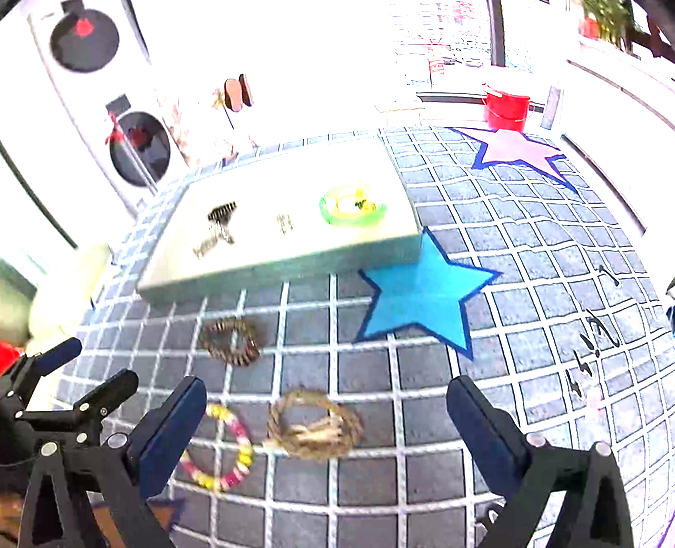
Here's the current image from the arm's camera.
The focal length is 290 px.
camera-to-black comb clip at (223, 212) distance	13.1 inches.
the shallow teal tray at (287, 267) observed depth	9.4 inches.
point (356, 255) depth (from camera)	9.2 inches.
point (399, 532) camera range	4.5 inches.
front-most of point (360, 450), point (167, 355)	Point (360, 450).
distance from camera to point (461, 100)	62.5 inches.
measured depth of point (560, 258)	8.5 inches.
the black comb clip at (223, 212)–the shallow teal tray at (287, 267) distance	6.1 inches.
